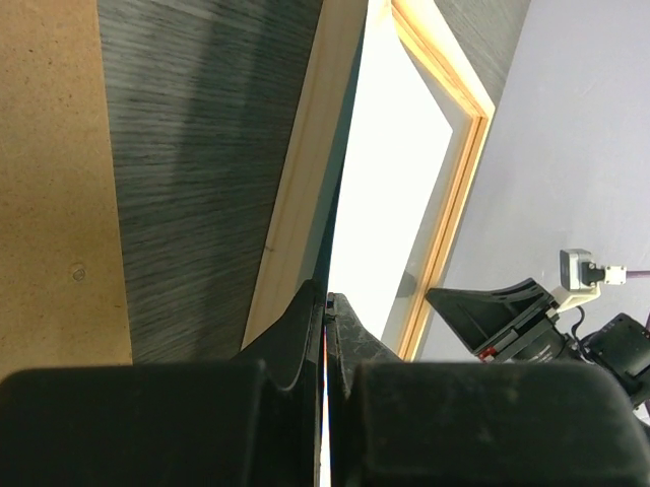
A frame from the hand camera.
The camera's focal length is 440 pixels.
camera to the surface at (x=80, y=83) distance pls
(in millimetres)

around 105 mm

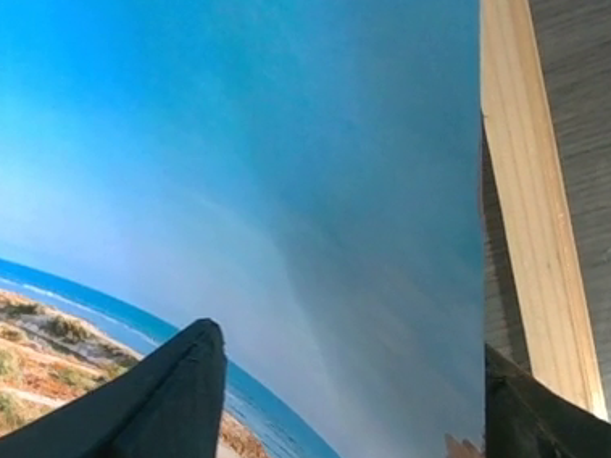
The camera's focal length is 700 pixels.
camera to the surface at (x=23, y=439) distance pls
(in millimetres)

around 91 mm

